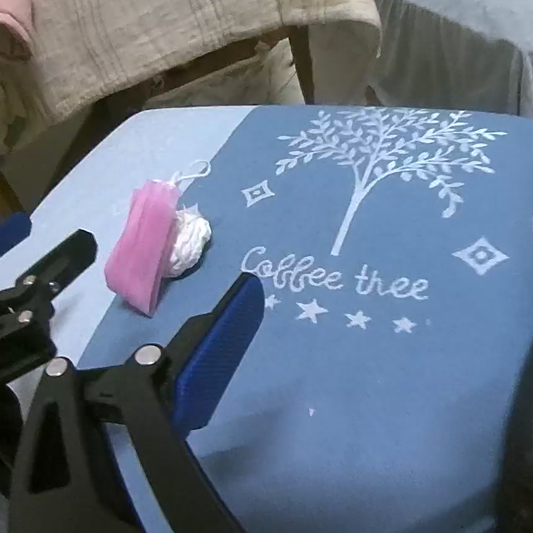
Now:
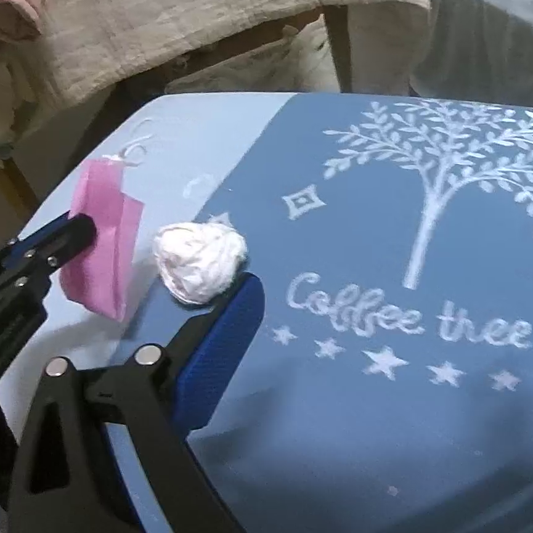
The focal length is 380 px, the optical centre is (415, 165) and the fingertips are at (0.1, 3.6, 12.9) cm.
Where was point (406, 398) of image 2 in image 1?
[326, 338]
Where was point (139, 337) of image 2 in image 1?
[118, 313]
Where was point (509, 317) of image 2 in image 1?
[412, 276]
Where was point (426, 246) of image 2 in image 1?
[351, 223]
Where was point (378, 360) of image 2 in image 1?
[306, 309]
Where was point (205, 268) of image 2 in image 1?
[178, 247]
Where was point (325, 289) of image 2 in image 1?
[270, 258]
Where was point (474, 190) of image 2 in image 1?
[396, 179]
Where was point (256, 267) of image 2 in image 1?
[218, 244]
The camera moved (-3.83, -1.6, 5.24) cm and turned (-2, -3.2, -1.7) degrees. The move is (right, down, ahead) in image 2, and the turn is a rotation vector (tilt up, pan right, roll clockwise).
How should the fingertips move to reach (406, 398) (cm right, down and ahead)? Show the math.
Match in image 1: (326, 338)
Lens distortion: too large to triangulate
Depth by eye ≈ 14.8 cm
Right of the camera ≈ -0.4 cm
Down from the camera ≈ 10.5 cm
Offset = (right, down, depth) − fingertips = (-0.4, 10.5, 14.8) − (0.1, 3.6, 12.9) = (-0.5, 6.9, 1.9) cm
Between the fingers? no
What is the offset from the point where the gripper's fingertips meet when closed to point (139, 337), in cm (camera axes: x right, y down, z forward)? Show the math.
Match in image 1: (118, 313)
Lens distortion: too large to triangulate
Depth by eye ≈ 17.1 cm
Right of the camera ≈ -17.2 cm
Down from the camera ≈ 10.7 cm
Offset = (right, down, depth) − fingertips = (-17.2, 10.7, 17.1) − (0.1, 3.6, 12.9) = (-17.3, 7.1, 4.2) cm
Between the fingers? no
